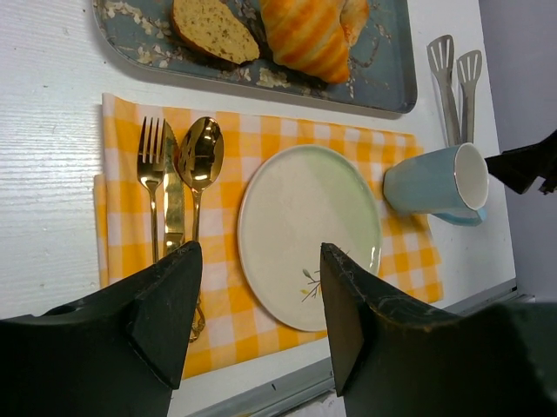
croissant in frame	yes
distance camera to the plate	39.2 centimetres
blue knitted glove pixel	not in frame
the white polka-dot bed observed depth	no white polka-dot bed in view
